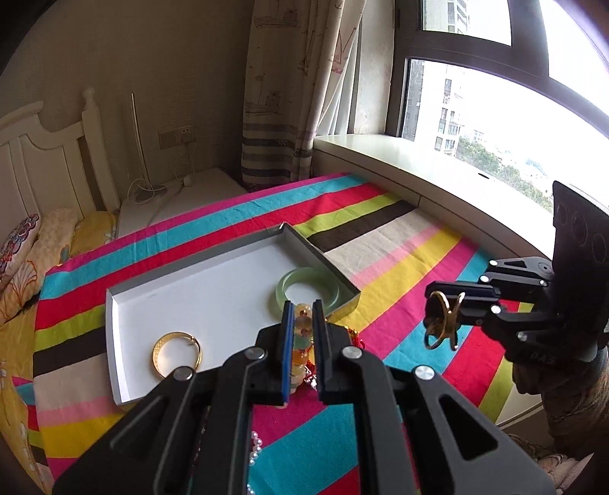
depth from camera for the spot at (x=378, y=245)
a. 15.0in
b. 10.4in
a. 15.0in
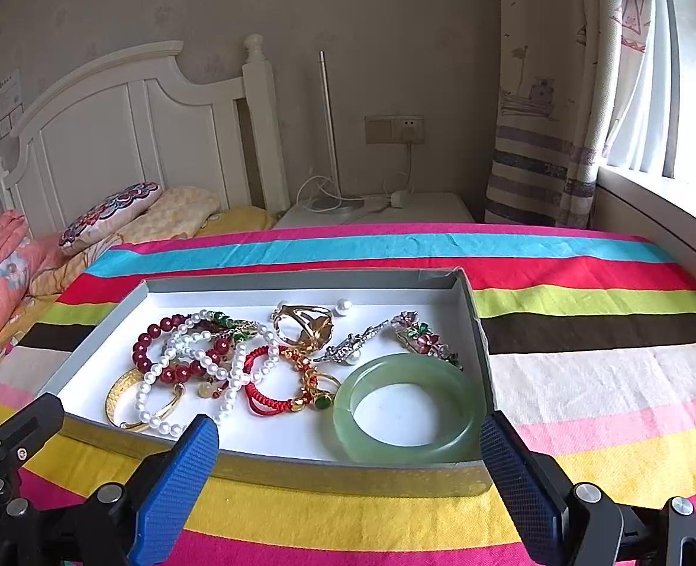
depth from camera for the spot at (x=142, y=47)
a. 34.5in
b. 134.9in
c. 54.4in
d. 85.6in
a. 34.5in
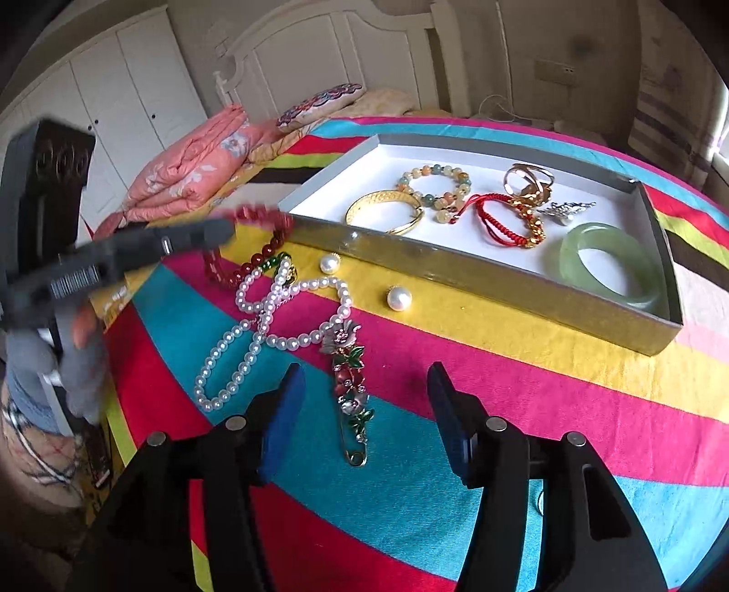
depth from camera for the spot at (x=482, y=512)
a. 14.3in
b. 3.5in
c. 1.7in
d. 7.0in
c. 1.7in
